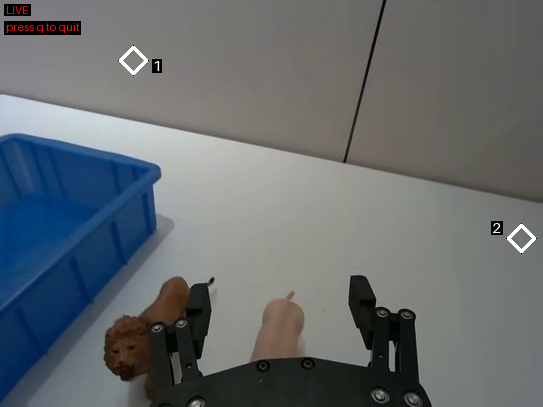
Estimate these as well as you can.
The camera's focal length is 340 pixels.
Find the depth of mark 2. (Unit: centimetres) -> 40.5cm
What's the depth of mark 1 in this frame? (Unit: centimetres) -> 52.5cm
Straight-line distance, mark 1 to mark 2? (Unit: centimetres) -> 60.1cm
